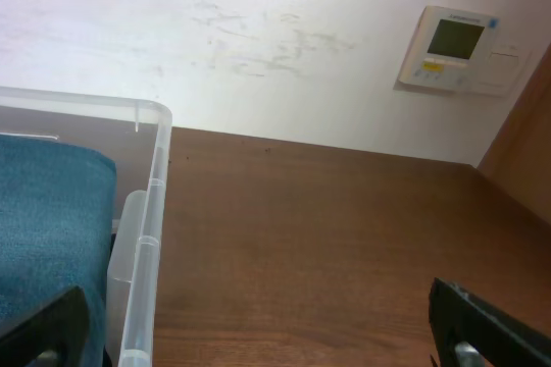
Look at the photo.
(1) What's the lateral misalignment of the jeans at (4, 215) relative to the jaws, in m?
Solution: Close to 0.147m left.
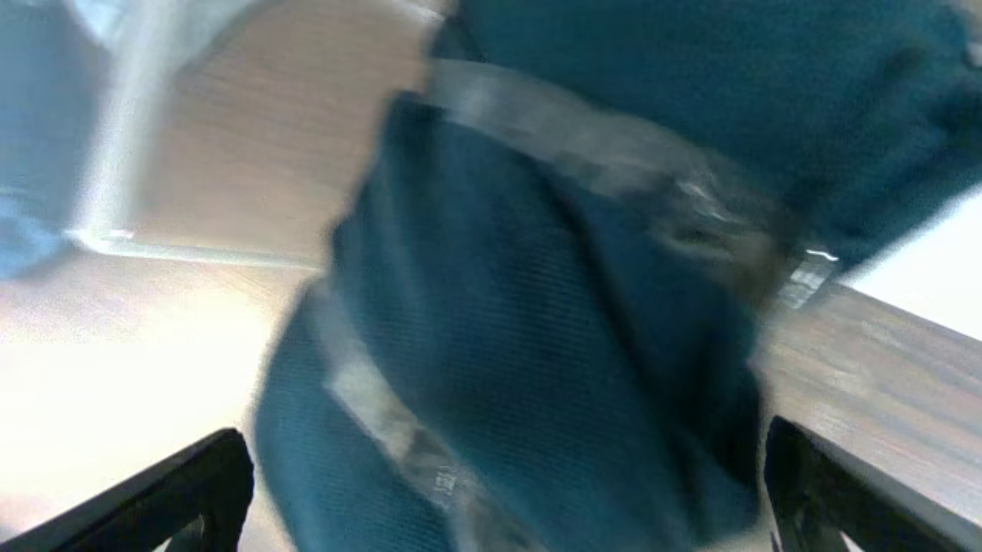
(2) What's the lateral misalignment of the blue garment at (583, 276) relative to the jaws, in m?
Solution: Close to 0.019m right.
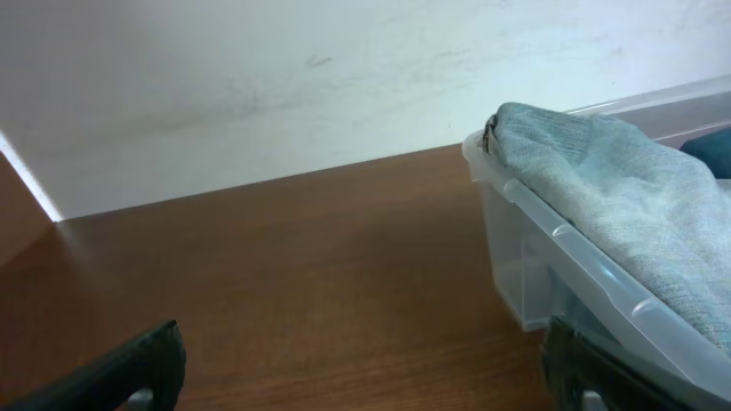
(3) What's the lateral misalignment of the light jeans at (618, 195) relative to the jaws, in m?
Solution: Close to 0.128m right.
